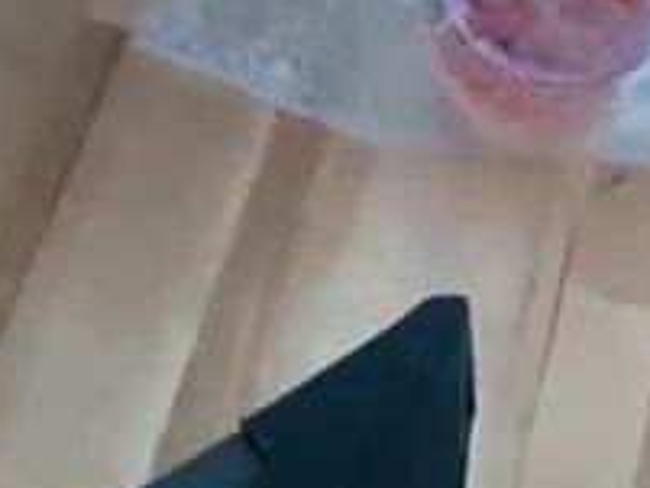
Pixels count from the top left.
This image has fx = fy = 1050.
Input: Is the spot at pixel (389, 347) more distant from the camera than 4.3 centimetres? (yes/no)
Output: yes
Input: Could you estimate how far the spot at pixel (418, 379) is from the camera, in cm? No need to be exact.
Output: 8
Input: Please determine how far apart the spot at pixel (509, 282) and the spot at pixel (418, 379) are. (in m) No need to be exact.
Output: 0.35
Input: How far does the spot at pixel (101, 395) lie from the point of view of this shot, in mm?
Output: 427
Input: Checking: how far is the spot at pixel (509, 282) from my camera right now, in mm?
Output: 423
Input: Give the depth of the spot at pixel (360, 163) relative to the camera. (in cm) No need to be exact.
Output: 44
